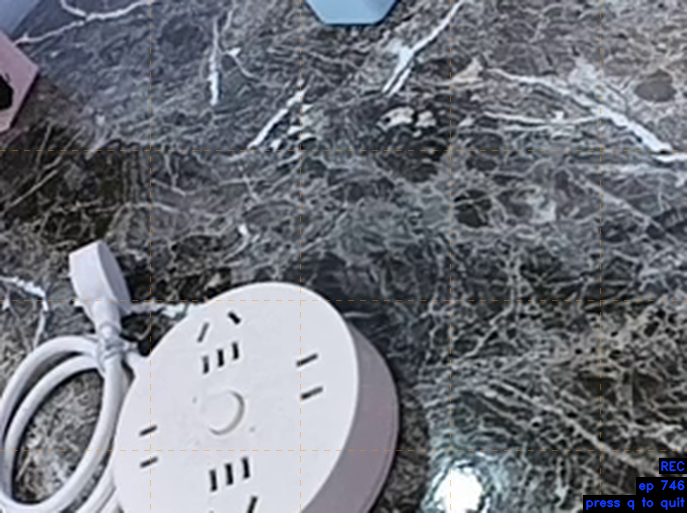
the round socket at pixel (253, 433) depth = 25.2 cm.
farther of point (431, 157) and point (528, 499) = Point (431, 157).
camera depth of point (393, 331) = 28.6 cm.
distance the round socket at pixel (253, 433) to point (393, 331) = 6.4 cm.
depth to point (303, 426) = 24.4 cm.
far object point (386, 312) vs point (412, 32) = Point (412, 32).
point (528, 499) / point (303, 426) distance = 7.1 cm.
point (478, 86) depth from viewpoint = 33.6 cm.
